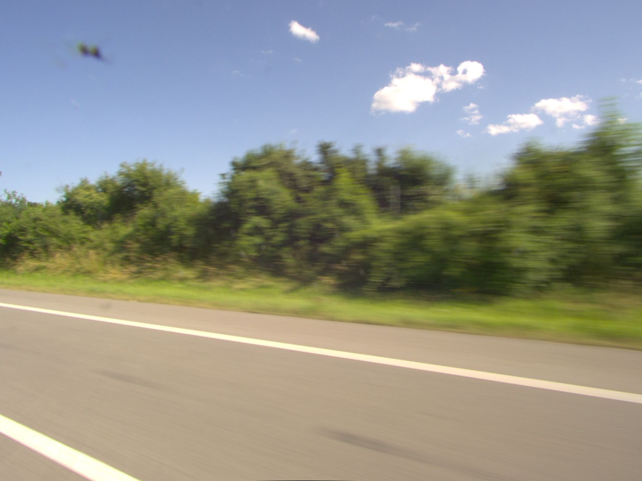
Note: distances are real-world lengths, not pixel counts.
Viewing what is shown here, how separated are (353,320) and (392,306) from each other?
2.26 metres

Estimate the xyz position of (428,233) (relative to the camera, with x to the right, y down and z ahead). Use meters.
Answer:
(3.02, -0.18, 11.22)

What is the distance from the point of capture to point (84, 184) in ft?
92.4

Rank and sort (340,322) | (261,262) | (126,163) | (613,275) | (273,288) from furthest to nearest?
(126,163) > (261,262) > (273,288) > (613,275) > (340,322)

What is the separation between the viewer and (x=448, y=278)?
10797 mm

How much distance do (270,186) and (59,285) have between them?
1020 cm

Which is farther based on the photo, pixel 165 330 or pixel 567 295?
pixel 567 295

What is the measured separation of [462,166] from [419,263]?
236 inches

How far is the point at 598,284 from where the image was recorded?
9575 millimetres

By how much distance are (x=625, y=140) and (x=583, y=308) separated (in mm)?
4478

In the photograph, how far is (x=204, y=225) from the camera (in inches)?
652

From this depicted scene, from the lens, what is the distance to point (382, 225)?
578 inches

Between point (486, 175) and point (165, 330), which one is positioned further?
point (486, 175)

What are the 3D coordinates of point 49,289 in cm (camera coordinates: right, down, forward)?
(-1099, 190, 1538)

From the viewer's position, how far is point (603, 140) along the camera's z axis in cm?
1032

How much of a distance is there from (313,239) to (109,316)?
285 inches

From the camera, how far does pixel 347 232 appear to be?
13118 mm

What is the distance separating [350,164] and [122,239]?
492 inches

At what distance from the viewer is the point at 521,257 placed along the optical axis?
31.6 ft

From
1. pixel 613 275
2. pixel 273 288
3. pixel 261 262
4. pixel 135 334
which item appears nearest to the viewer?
pixel 135 334

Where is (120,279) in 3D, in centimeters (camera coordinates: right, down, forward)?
(-913, 174, 1756)

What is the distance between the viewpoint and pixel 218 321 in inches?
336

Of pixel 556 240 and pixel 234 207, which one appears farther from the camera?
pixel 234 207
